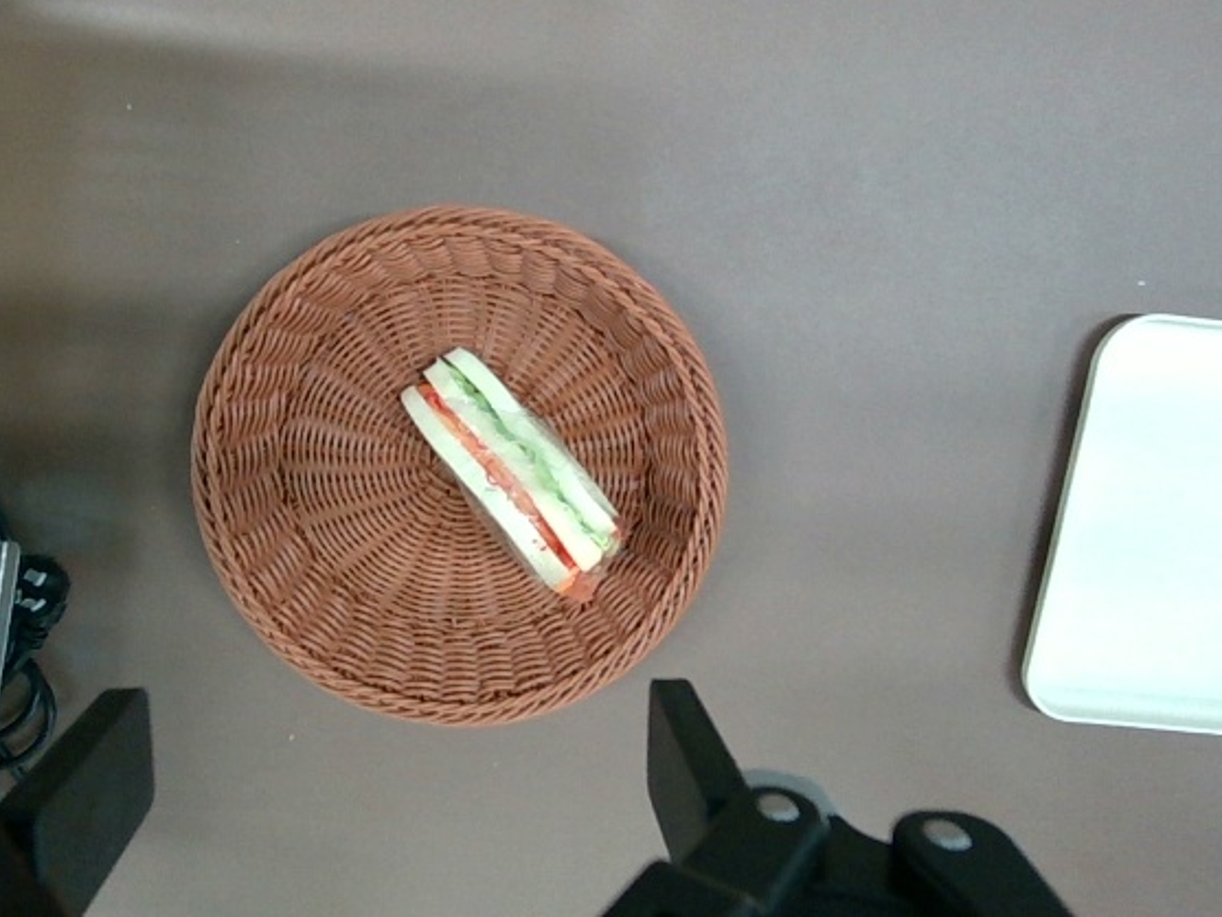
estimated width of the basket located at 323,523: 11.5 inches
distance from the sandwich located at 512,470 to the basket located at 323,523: 6.0 inches
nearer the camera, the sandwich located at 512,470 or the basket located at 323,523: the sandwich
